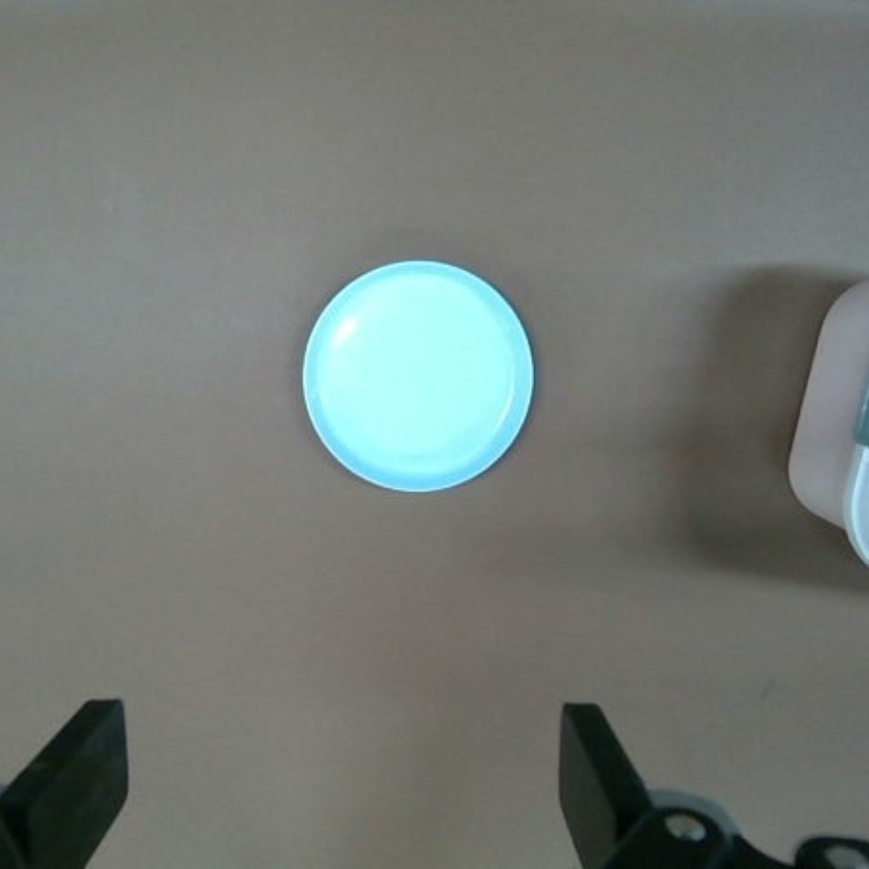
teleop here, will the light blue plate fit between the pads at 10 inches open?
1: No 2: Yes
2
